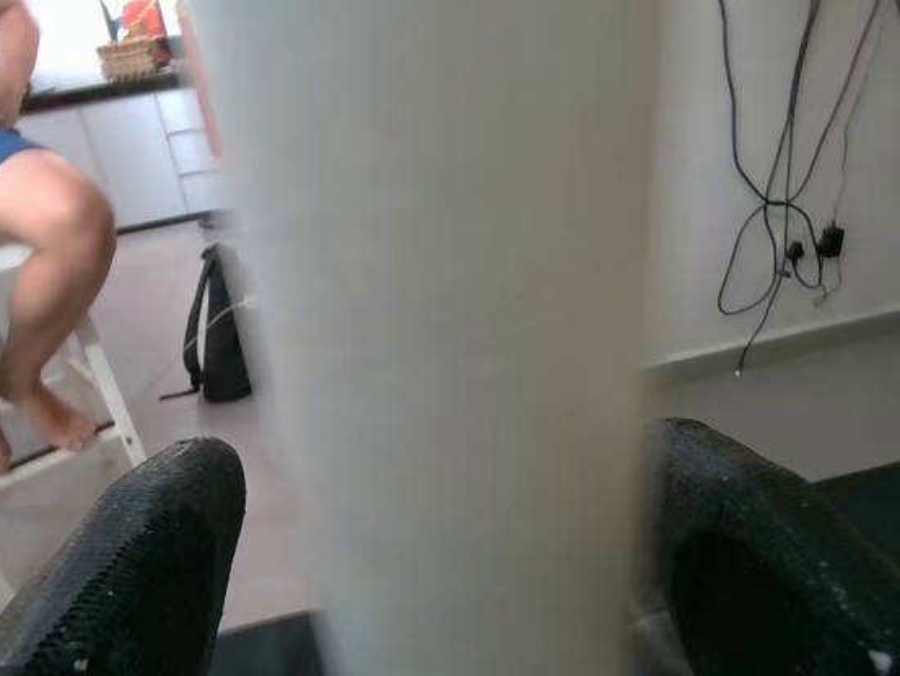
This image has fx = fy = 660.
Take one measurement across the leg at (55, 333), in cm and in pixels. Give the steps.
Physical size ≈ 51.2 cm
Edge pixels: (31, 150), (71, 448)
Apparent size = √((71 − 31)² + (448 − 150)²) = 301 px
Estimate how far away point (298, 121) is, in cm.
5.8
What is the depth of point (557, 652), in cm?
8.1
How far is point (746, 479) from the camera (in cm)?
7.5
